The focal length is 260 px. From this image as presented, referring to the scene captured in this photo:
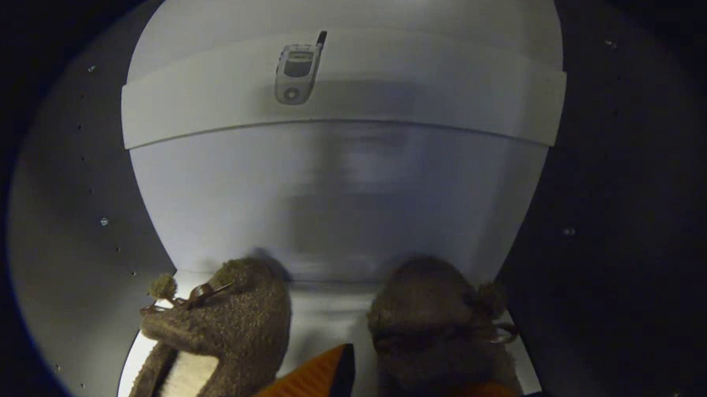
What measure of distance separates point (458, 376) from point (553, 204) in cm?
14.7

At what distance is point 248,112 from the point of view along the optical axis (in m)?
0.149

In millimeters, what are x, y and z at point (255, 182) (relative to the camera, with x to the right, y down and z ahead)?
(-71, -15, 177)

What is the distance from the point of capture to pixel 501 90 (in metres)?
0.131

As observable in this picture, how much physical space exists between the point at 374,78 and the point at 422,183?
86 mm

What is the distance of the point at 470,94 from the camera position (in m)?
0.136

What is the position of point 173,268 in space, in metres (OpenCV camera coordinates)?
(-0.211, 0.079, 0.233)

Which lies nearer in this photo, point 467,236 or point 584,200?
point 584,200

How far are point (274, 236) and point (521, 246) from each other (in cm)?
20.7

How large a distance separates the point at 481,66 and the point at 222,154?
0.592 ft

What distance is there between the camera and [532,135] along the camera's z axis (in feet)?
0.469

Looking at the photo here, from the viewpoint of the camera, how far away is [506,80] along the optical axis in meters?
0.127

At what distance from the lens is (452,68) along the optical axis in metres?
0.128

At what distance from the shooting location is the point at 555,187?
0.467 feet

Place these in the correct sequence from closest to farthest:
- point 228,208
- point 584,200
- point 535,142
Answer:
point 584,200
point 535,142
point 228,208

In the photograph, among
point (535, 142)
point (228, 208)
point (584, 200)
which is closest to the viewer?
point (584, 200)

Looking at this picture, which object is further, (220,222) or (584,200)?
(220,222)

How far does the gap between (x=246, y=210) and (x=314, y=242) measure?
0.063 m

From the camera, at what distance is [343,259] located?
0.690 ft

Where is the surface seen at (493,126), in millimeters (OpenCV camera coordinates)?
(87, -58, 144)

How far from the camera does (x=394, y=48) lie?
12.5 centimetres

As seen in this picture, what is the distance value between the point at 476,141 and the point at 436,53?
0.234 ft

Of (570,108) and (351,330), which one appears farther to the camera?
(351,330)
